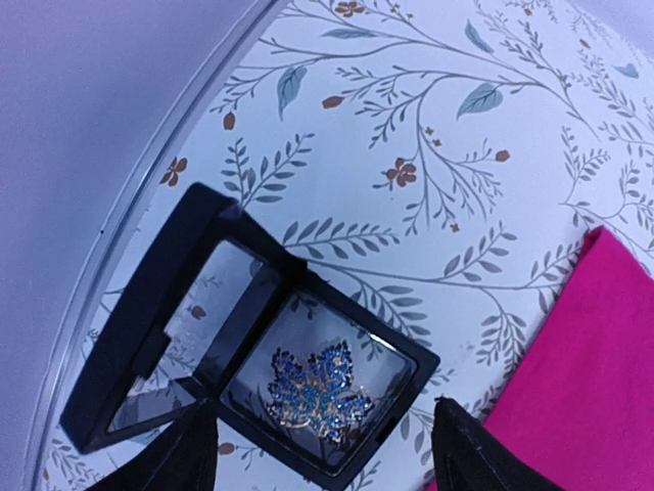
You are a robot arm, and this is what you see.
**Question:** What's the depth to the open black case at x=246, y=339?
**Answer:** 5.1 in

**Question:** Is the spot at x=289, y=47 farther from the camera than the spot at x=278, y=376, or is it the other way around?
**Answer:** The spot at x=289, y=47

**Question:** What is the true 3D distance from the spot at x=370, y=171 to the spot at x=278, y=376?
**Answer:** 3.7 in

